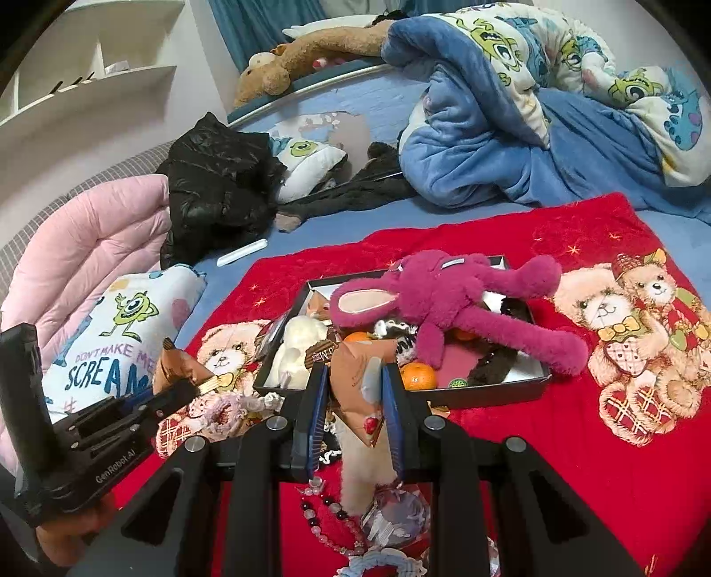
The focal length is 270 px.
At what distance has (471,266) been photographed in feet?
0.824

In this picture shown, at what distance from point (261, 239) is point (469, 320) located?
0.701 meters

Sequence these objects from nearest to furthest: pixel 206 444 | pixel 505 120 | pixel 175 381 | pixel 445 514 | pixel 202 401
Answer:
pixel 445 514
pixel 206 444
pixel 175 381
pixel 202 401
pixel 505 120

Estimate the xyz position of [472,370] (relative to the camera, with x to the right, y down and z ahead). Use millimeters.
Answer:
(111, 65, 236)

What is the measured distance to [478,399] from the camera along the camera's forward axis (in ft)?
0.728

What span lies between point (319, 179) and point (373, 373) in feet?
3.306

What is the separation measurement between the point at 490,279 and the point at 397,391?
19.4 centimetres

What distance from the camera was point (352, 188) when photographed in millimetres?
810

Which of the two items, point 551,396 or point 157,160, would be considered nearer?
point 551,396

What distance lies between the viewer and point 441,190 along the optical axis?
1.815 feet

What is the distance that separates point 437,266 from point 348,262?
0.259 meters

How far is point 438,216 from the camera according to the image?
2.003 ft

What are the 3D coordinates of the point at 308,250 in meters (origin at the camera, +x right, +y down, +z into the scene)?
(-0.103, -0.113, 0.590)

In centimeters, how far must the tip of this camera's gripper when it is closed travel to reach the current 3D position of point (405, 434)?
5.6

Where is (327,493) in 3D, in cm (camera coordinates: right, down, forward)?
(-2.5, 17.3, 20.1)

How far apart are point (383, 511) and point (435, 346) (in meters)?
0.166

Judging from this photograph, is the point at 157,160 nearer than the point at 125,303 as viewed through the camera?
No

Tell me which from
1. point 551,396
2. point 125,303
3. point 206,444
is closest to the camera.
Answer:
point 206,444

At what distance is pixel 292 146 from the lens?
0.960 metres

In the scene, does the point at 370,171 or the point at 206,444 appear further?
the point at 370,171

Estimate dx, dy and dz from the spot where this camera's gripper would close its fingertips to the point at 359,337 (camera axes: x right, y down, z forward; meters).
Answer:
(0.004, 0.004, 0.173)

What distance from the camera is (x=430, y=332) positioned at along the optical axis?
0.880 ft

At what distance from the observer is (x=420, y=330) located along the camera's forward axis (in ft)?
0.907

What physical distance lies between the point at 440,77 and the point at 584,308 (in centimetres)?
59.3

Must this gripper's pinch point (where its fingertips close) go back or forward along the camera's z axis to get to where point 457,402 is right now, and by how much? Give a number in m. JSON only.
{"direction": "forward", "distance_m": 0.101}

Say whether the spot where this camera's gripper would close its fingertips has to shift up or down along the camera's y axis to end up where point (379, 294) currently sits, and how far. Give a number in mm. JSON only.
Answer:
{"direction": "up", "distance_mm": 43}

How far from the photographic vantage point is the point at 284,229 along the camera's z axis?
2.641ft
